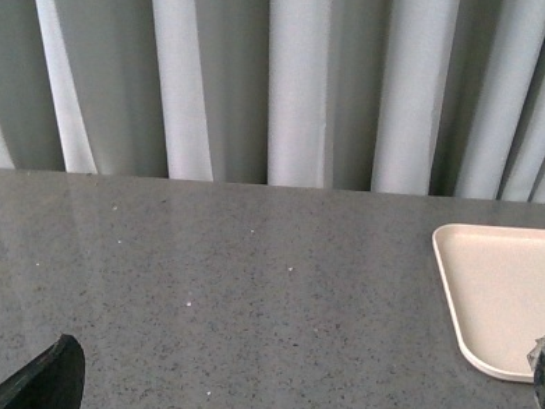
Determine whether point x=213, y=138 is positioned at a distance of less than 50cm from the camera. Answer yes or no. No.
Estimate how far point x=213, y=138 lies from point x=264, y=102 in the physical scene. It comes to 7.6cm.
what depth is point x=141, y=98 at Point x=141, y=98 sits about 71.4cm away.
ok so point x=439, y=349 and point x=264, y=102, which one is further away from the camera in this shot The farther one is point x=264, y=102.
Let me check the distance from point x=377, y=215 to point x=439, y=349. Looks like 23.2cm.
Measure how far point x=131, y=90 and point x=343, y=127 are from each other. Approximately 26.9cm.
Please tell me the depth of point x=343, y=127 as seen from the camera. Estimated at 69.1cm.
